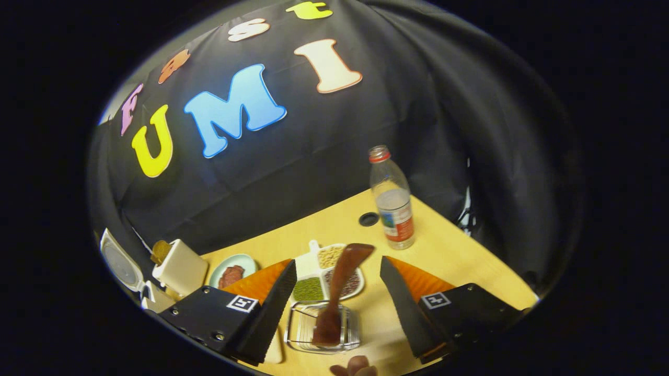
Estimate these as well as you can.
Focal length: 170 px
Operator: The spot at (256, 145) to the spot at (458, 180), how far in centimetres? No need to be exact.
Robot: 81
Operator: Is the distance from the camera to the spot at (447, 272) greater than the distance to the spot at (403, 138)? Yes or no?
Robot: no
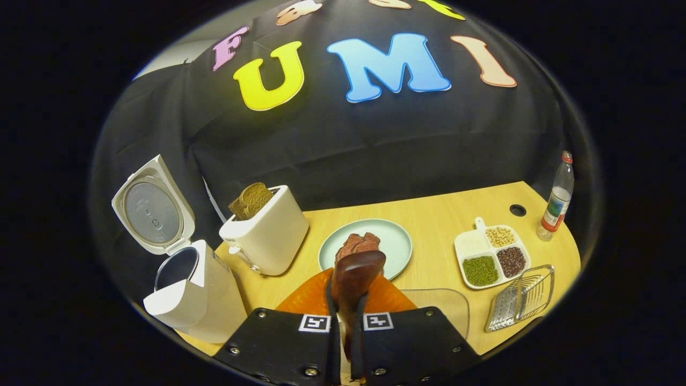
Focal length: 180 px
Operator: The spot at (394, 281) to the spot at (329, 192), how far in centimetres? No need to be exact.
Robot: 44
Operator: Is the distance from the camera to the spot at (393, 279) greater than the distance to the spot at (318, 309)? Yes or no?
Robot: yes
